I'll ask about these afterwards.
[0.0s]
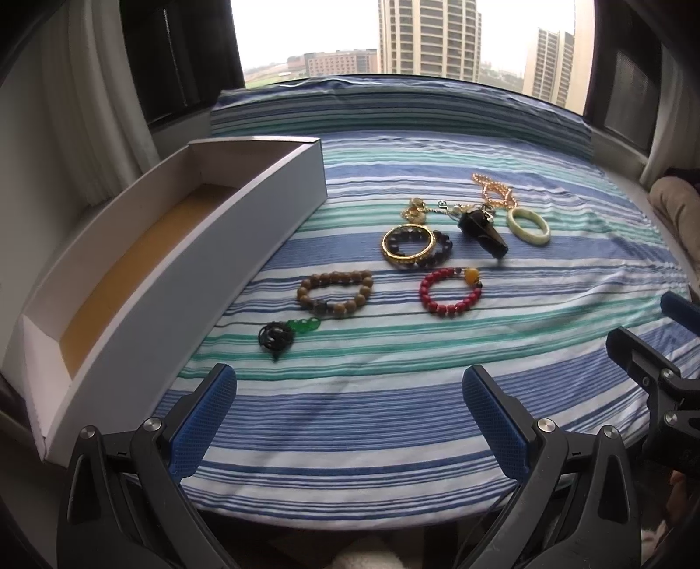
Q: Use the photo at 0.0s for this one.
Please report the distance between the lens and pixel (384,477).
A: 0.174 metres.
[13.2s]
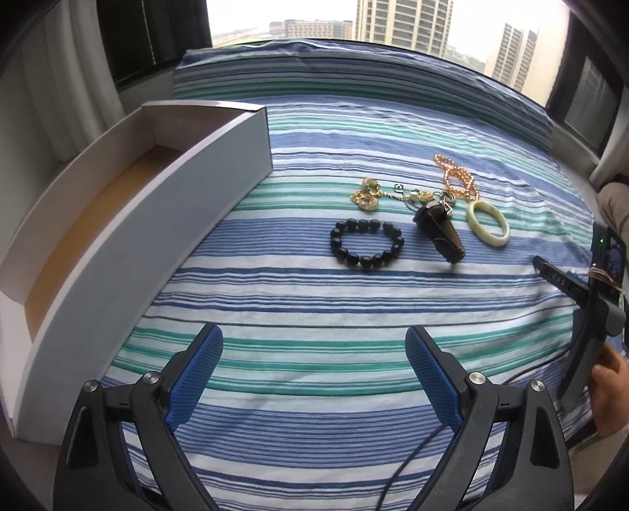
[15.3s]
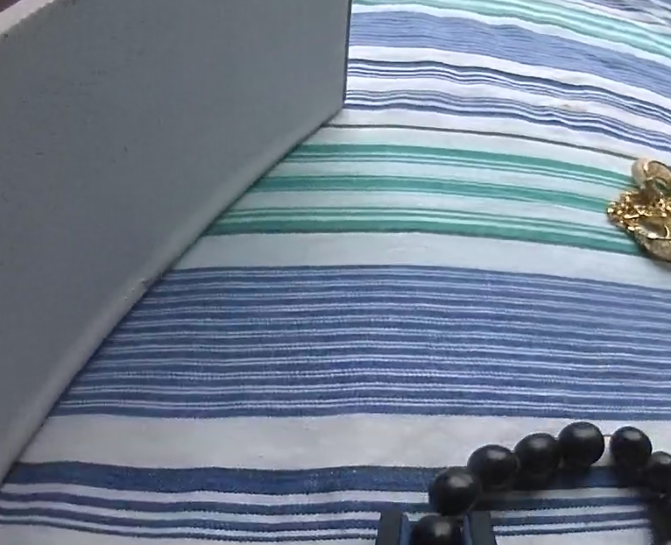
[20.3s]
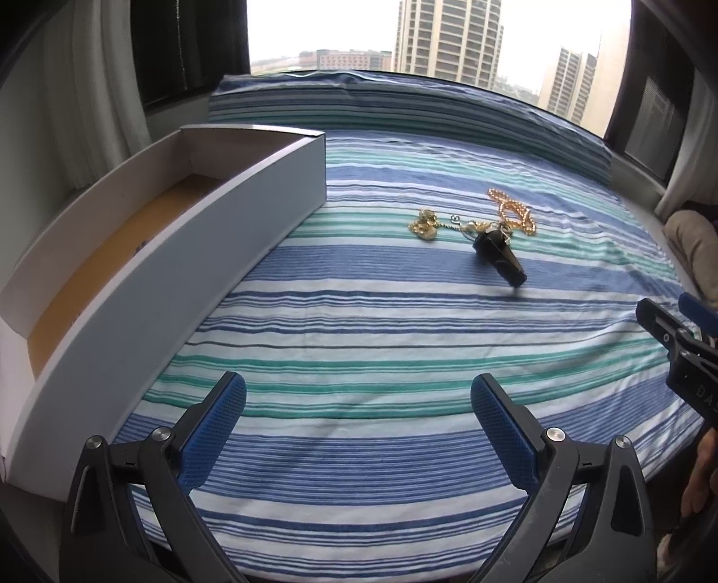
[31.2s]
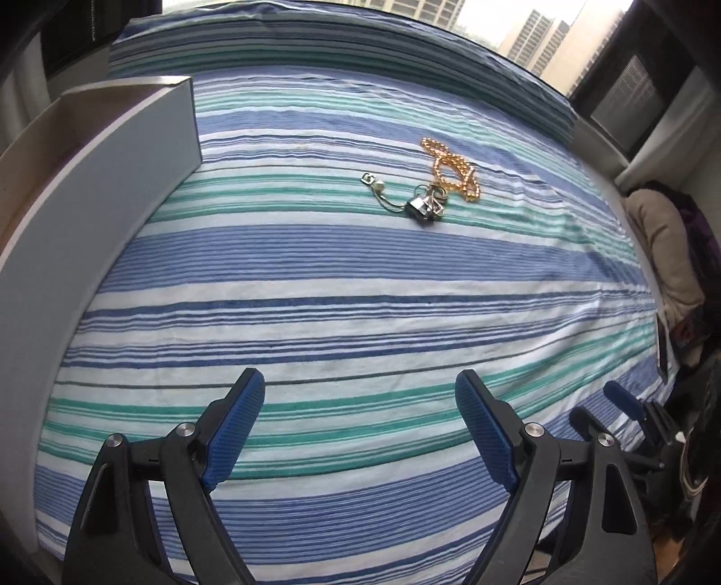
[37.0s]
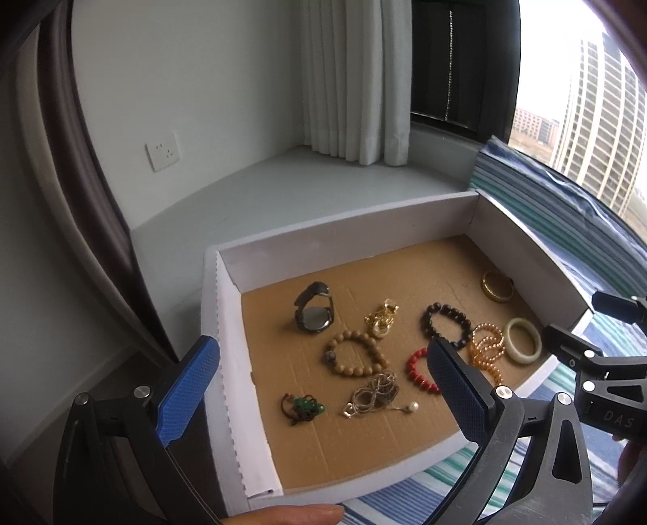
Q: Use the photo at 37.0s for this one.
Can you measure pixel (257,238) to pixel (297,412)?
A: 0.225 metres.
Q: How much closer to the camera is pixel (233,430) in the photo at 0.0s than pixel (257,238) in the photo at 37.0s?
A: 0.124 metres.
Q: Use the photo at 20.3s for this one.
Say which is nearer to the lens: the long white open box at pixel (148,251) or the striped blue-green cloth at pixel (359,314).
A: The long white open box.
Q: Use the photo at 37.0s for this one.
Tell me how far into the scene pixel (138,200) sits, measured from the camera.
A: 0.550 metres.
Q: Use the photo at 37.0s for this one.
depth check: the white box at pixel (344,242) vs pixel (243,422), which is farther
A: The white box at pixel (344,242).
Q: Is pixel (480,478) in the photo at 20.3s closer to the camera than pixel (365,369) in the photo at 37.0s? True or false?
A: True.
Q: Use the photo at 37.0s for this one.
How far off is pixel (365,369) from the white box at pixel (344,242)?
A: 0.188 metres.
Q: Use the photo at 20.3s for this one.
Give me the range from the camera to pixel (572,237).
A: 0.355 metres.
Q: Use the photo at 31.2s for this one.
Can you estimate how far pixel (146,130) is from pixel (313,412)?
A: 0.244 metres.
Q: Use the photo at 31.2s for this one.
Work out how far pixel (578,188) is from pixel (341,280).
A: 0.615 metres.
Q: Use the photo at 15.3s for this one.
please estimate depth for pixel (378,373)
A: 0.148 metres.
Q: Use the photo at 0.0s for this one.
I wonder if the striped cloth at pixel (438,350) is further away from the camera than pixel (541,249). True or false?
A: False.
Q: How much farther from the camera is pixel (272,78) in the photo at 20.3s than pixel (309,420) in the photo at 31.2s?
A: 0.351 metres.
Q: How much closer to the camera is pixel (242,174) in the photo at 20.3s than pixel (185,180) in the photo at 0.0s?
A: 0.227 metres.
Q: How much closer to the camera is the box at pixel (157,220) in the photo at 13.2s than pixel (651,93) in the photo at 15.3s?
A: 0.073 metres.
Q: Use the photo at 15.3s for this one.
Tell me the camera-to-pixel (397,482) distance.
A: 0.128 metres.
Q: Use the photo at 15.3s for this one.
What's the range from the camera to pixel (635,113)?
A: 0.245 metres.
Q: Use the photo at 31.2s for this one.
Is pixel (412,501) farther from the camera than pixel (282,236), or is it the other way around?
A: Pixel (282,236).
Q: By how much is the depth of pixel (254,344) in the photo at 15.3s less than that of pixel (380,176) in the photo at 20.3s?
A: 0.258 metres.
